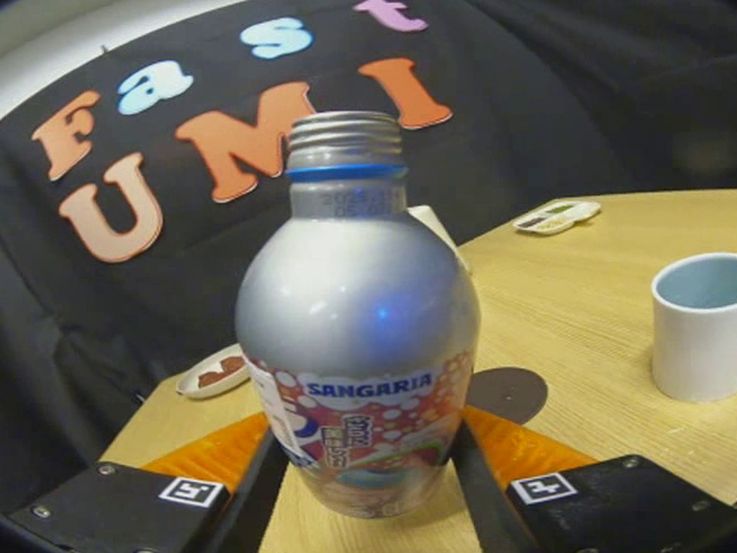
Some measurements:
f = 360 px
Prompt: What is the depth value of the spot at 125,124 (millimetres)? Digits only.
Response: 588

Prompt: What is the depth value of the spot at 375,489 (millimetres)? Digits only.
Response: 98

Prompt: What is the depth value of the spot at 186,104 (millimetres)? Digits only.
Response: 614

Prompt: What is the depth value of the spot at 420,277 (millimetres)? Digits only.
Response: 77

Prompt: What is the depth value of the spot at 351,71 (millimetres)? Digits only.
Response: 677

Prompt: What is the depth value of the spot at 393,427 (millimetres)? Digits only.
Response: 83

